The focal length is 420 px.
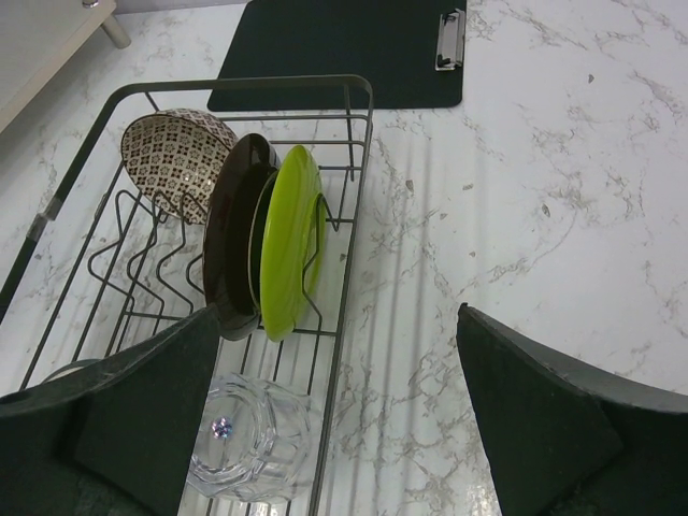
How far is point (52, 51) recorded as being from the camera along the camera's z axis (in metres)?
0.530

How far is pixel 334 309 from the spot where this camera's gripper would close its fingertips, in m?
0.232

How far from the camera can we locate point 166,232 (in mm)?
451

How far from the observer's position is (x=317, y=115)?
0.486 m

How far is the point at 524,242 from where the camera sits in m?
0.375

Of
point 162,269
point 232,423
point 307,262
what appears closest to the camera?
point 232,423

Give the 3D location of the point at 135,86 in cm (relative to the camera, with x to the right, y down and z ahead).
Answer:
(-19.1, -16.0, 38.6)

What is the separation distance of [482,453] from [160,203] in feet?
1.167

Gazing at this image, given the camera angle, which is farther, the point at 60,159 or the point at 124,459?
the point at 60,159

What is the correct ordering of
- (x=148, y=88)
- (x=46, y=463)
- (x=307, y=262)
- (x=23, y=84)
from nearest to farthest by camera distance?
(x=46, y=463) < (x=307, y=262) < (x=148, y=88) < (x=23, y=84)

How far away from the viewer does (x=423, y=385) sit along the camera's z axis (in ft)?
1.109

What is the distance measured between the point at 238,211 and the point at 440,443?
227 millimetres

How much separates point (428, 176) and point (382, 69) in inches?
6.56

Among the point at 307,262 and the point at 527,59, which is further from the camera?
the point at 527,59

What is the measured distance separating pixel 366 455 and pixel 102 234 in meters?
0.365

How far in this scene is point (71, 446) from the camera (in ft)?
0.225

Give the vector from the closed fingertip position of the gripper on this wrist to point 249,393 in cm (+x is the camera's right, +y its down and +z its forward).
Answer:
(-5.2, 5.8, 9.7)

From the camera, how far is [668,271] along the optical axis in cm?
34.2

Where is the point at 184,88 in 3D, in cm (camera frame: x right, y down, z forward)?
(-14.2, -15.4, 37.7)

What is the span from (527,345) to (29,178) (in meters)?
0.623

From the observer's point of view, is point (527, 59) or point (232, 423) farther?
point (527, 59)

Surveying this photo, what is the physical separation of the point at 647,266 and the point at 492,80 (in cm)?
25.1

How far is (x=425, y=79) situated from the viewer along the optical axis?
1.572ft

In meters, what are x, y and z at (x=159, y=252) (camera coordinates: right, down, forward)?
(-0.192, -0.007, 0.441)

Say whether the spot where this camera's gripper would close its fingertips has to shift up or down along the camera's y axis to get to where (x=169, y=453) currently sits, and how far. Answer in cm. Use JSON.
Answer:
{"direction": "down", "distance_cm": 2.9}

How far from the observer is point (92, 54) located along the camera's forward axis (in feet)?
2.035

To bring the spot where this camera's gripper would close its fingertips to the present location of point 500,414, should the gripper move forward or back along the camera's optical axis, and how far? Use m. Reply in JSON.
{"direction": "back", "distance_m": 0.040}
